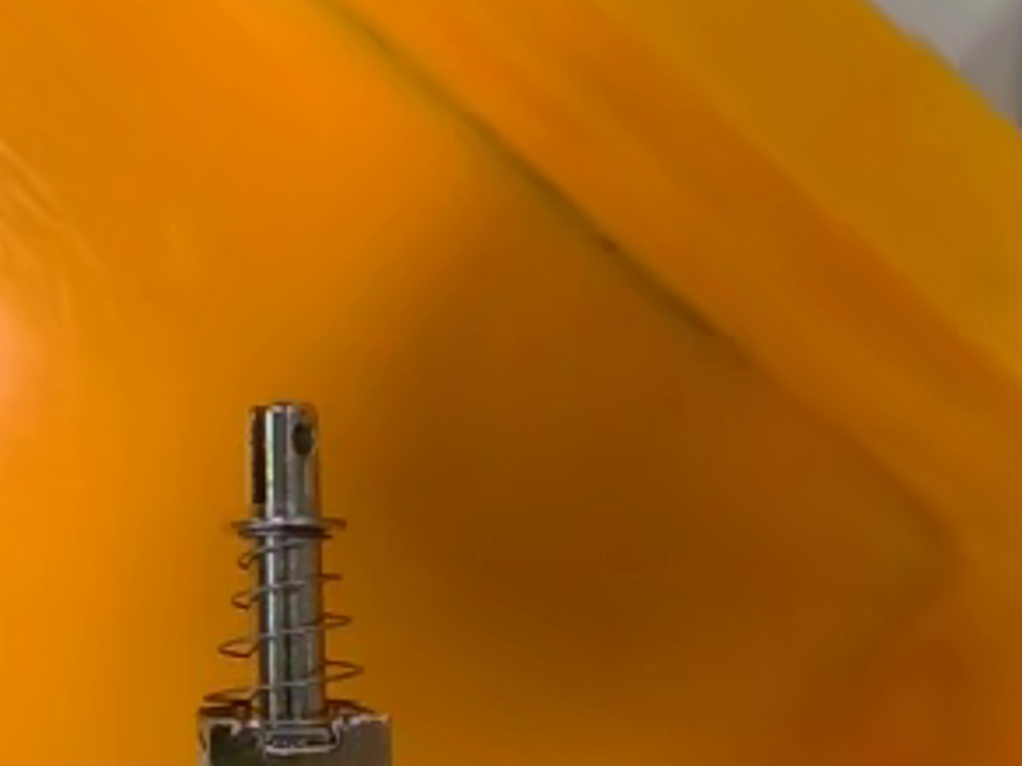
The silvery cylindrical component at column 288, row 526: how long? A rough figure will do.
That's around 1in.
